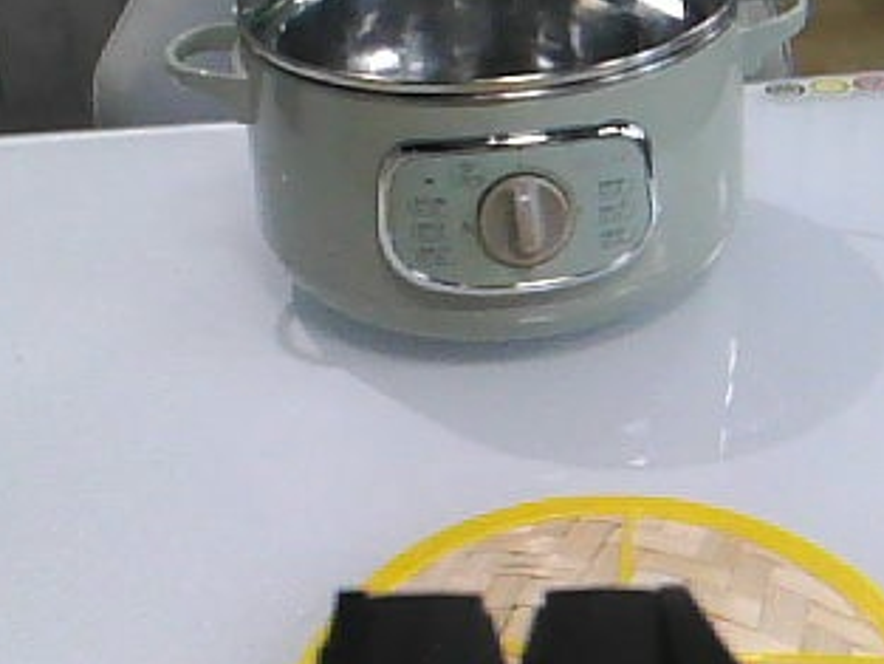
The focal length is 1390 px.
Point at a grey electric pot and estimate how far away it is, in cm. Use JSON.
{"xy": [487, 94], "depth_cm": 56.5}
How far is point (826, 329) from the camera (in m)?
0.656
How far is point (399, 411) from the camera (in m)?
0.620
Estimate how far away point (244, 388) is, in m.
0.640
